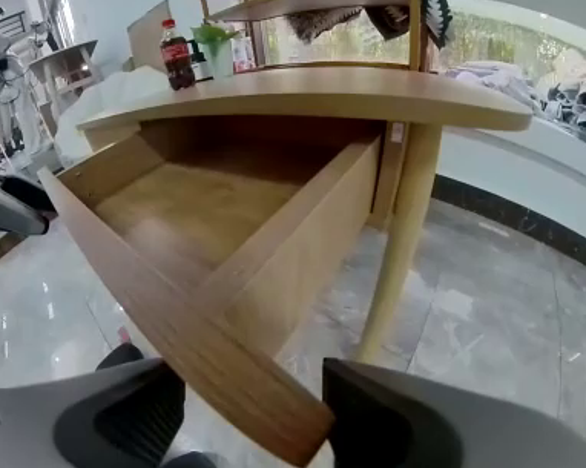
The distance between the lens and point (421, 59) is 48 centimetres.
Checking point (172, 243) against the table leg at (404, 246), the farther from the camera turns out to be the table leg at (404, 246).
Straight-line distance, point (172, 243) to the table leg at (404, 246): 24 centimetres.
